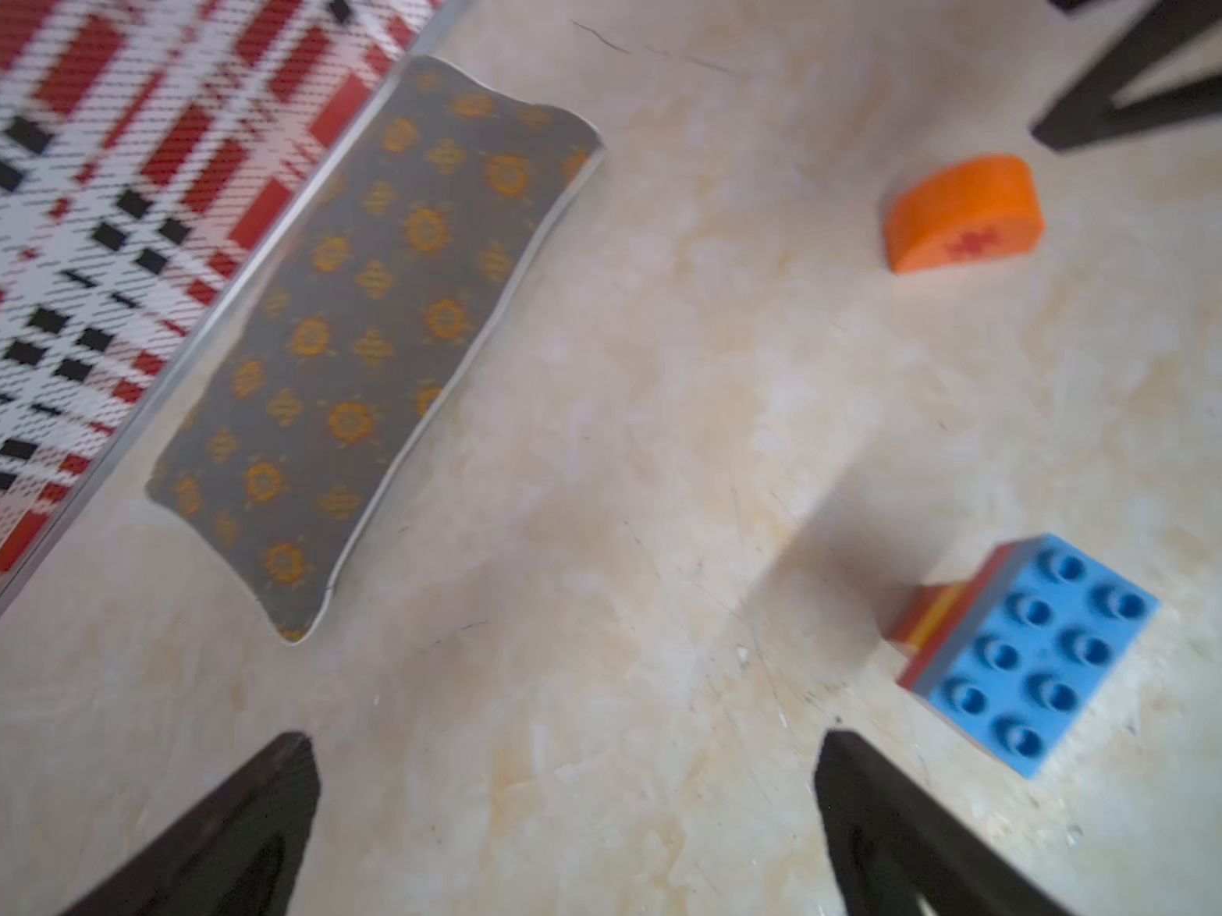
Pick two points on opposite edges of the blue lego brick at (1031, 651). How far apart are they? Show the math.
Real size ≈ 6.3 cm
Opposite edges: (969, 735), (1098, 563)
Size in pixels = √((1098 - 969)² + (735 - 563)²) = 215 px
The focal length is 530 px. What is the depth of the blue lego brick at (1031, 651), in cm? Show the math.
Distance = focal length × real size / size in pixels = 530 × 6.3 / 215 = 15.5 cm
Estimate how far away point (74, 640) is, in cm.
41.7
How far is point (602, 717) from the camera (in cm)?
28.7
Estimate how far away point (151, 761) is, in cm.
37.0
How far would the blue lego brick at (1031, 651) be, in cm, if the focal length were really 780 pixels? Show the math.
Distance = focal length × real size / size in pixels = 780 × 6.3 / 215 = 22.9 cm
